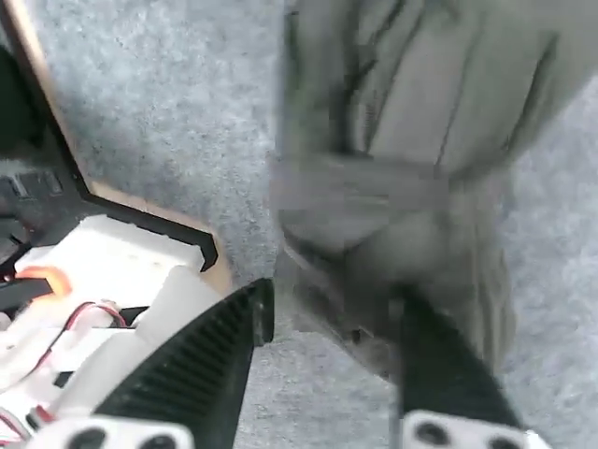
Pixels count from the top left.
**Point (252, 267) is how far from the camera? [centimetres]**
21

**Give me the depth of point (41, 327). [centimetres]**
19

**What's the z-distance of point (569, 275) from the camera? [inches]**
8

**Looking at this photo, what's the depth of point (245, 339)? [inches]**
4

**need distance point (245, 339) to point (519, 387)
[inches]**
8

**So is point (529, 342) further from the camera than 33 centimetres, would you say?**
no

